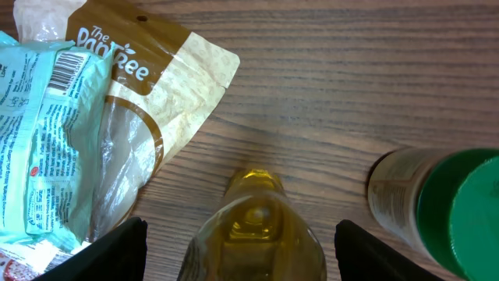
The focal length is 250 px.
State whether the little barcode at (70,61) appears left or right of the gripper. left
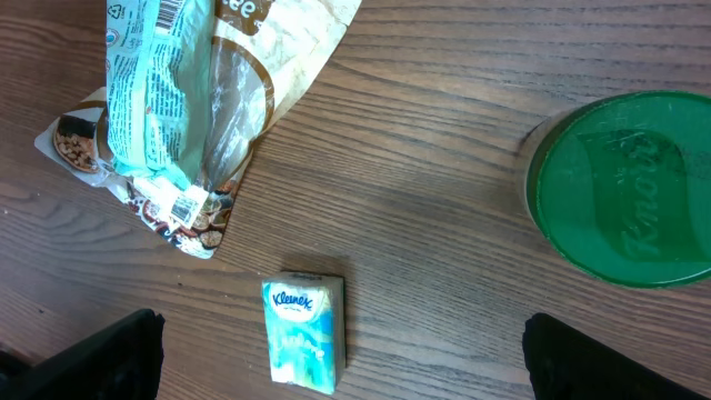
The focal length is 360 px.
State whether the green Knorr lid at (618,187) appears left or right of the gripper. right
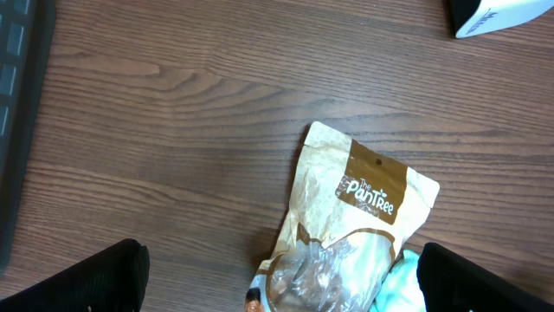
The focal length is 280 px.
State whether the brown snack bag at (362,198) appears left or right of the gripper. right
